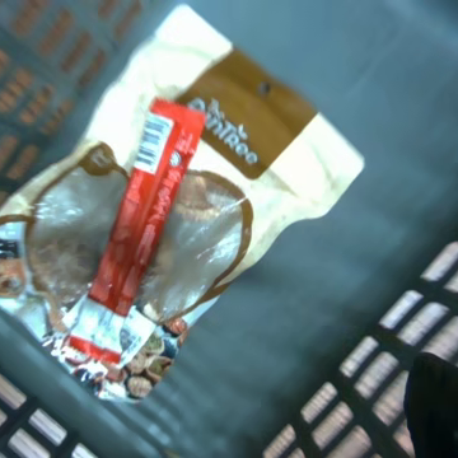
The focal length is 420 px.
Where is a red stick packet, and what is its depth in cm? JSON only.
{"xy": [174, 122], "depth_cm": 23.6}
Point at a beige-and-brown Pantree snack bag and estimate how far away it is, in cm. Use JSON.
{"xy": [276, 164], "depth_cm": 24.5}
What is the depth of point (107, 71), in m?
0.26
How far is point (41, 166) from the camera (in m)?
0.27
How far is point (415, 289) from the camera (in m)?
0.24
